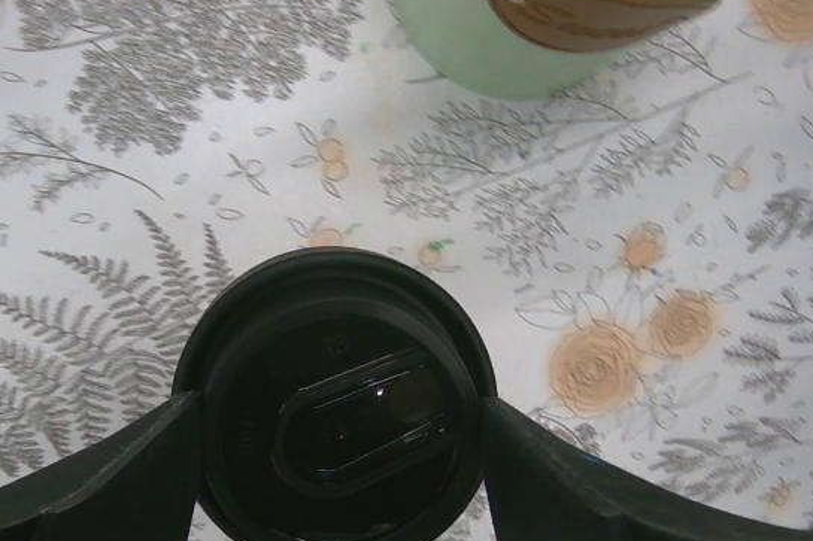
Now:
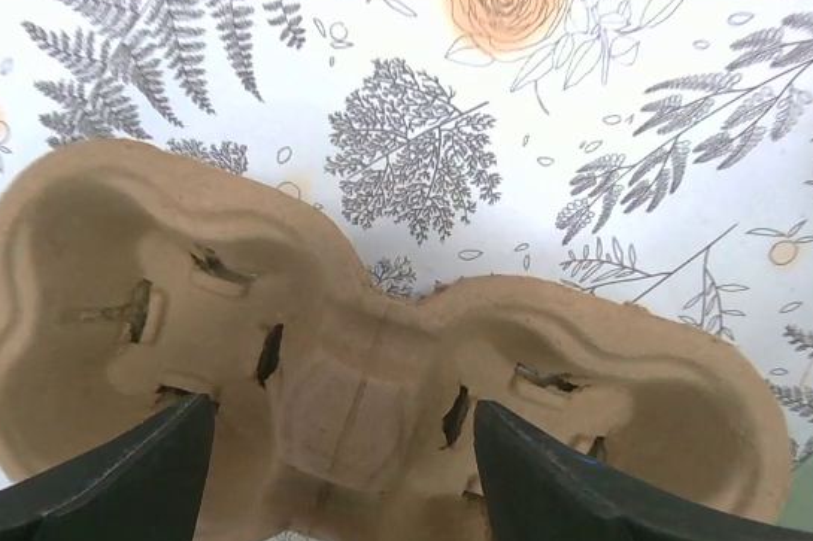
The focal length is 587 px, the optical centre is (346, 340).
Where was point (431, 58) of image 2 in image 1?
out of view
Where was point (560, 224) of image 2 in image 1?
out of view
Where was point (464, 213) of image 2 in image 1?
out of view
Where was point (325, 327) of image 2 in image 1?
out of view
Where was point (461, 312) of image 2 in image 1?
out of view
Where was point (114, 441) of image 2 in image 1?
on the gripper
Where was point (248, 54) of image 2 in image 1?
out of view
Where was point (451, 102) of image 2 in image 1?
out of view
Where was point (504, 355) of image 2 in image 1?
out of view
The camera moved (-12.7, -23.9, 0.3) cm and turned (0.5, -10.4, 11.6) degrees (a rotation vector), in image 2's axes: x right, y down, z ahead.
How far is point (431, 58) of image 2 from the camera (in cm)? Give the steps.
Match in image 1: out of view, so can't triangulate
Estimated depth ≈ 19.7 cm
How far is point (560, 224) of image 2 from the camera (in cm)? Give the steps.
Match in image 1: out of view, so can't triangulate
Estimated depth ≈ 20.2 cm
